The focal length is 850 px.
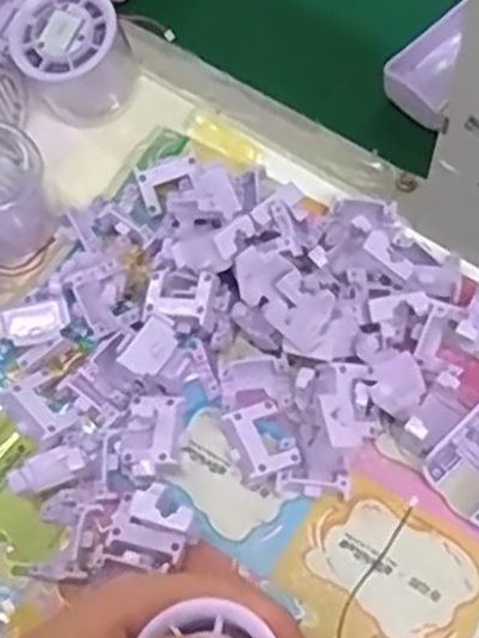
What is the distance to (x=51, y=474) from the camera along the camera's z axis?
1.327 feet

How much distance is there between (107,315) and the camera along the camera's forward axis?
0.434 metres

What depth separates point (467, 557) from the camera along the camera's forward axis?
0.387 m

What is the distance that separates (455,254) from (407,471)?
4.55 inches

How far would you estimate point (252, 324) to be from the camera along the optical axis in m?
0.419

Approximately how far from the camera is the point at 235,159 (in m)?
0.480

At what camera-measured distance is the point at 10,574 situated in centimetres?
39.7

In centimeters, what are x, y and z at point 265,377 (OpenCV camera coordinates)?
(1.3, 3.0, 42.4)

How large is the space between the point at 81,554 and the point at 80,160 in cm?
22.6

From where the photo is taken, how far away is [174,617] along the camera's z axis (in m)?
0.315

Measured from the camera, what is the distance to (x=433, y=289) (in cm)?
42.2

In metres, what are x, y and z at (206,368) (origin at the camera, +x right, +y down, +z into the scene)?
(-0.017, 0.026, 0.428)

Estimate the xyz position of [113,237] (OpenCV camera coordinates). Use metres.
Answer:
(-0.067, -0.043, 0.459)

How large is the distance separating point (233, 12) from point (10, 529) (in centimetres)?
54.7

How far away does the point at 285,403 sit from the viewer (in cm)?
41.9

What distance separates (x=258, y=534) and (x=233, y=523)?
0.044 ft
